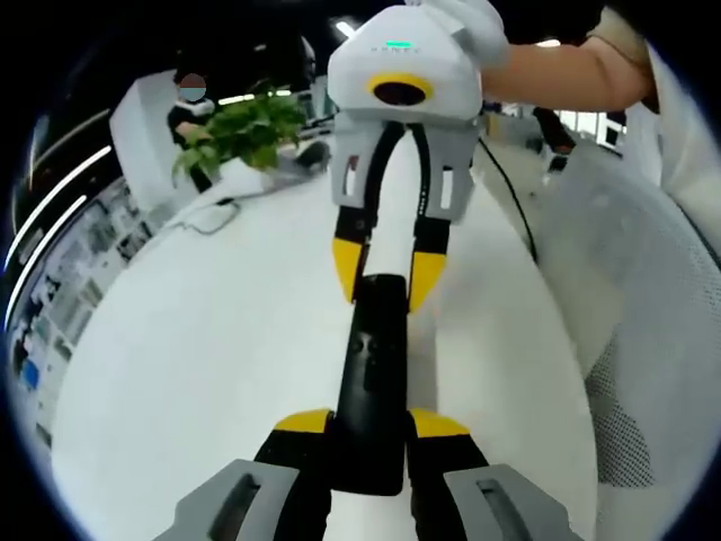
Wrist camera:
The remote control at [370, 378] is how far from the camera?
0.121 meters

Which is nearer in depth, the white table at [204, 348] or the plant at [241, 130]?
the white table

How much distance separates the camera from pixel [306, 312]?
0.242 meters

